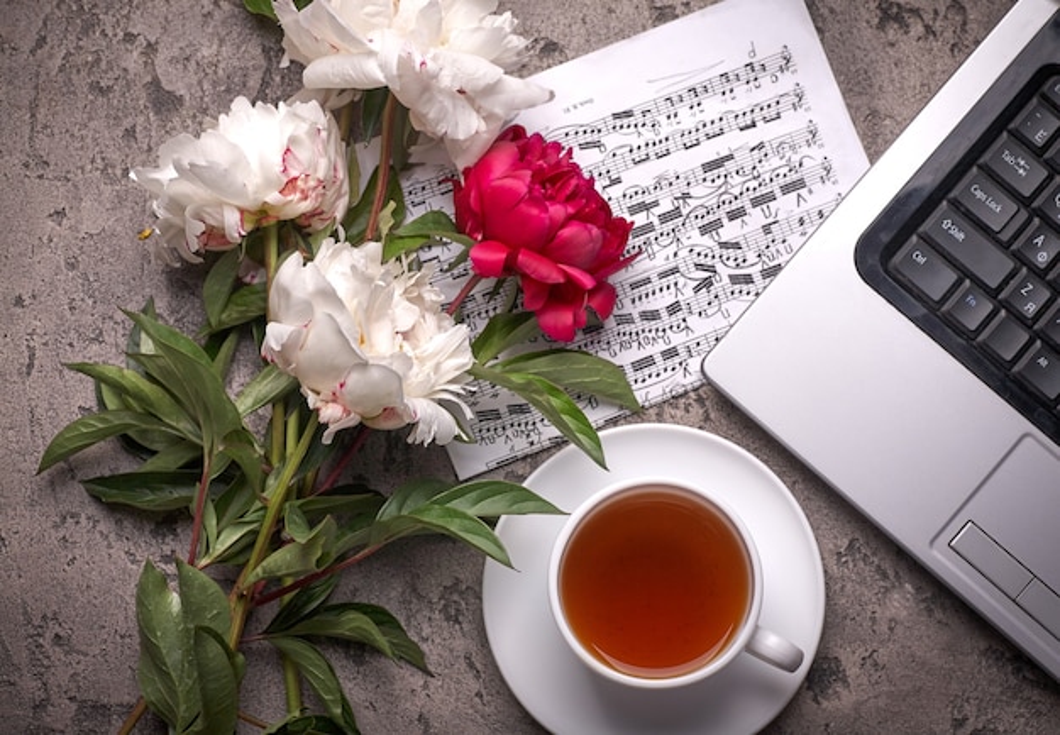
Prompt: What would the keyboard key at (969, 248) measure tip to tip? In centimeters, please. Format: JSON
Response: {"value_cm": 3.8}

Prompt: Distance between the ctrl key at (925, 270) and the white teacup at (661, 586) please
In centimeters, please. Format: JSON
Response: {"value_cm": 17.1}

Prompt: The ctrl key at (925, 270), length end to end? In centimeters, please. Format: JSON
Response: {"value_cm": 2.5}

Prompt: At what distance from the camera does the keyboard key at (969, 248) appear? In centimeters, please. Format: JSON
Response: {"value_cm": 70.9}

